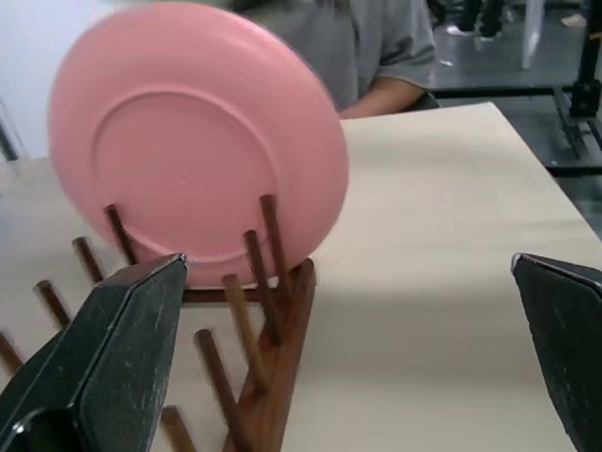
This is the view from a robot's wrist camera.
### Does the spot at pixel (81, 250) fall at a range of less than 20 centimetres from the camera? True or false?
false

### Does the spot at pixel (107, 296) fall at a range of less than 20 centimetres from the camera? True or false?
true

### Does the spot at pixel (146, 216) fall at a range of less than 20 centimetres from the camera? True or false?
false

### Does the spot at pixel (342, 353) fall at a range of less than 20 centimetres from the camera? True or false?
false

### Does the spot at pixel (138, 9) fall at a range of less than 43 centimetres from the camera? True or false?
true

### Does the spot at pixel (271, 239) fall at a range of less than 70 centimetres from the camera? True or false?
true

